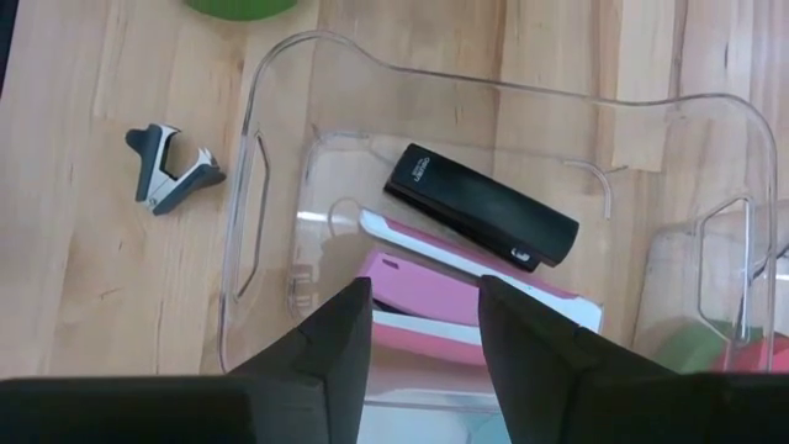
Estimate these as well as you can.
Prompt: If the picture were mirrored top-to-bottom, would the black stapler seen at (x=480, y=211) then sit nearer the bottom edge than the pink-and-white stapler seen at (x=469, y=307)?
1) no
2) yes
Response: 2) yes

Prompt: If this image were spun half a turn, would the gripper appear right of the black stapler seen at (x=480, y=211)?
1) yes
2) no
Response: 1) yes

